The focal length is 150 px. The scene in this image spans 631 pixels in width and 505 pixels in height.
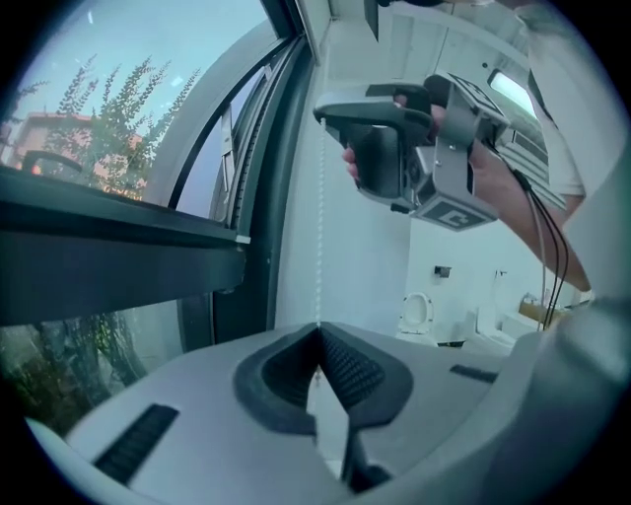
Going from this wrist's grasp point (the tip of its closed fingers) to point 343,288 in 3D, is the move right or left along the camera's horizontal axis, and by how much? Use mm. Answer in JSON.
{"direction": "right", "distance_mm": 39}

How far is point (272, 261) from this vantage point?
243mm

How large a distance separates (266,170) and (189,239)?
183 mm

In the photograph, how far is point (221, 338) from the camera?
0.259 metres

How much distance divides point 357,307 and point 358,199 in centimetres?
18.8

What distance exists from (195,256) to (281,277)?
5.98 inches

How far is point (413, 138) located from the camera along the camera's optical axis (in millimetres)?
102

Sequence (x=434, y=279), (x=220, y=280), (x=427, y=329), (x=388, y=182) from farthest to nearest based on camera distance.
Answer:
(x=434, y=279) > (x=427, y=329) > (x=220, y=280) > (x=388, y=182)

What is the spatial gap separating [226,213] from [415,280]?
194.4 centimetres

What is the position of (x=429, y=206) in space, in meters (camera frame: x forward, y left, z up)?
(0.100, -0.091, 0.036)

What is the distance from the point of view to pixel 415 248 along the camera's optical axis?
1.593 metres

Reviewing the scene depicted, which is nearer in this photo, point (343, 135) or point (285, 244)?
point (343, 135)

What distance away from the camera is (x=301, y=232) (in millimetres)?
270

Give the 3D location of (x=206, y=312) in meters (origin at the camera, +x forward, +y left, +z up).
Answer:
(0.262, 0.234, -0.131)

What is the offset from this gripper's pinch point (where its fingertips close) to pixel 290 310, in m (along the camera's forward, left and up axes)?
(0.158, 0.057, -0.059)

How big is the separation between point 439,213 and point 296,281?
0.769 ft

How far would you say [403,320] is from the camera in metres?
1.353

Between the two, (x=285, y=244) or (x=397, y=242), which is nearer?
(x=397, y=242)

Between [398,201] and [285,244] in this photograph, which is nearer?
[398,201]

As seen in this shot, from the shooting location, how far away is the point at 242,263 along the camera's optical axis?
24.2 cm

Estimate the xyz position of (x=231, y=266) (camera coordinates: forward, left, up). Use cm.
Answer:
(21.7, 13.5, -2.5)

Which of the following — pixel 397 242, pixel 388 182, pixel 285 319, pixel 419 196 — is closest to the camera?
pixel 419 196

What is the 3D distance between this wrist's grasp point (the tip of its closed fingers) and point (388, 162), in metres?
0.153

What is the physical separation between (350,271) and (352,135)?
0.644ft

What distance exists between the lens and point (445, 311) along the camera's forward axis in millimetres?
1435

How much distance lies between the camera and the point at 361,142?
0.123 m

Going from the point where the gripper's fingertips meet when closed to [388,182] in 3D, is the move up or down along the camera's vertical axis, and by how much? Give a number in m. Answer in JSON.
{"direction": "up", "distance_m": 0.119}
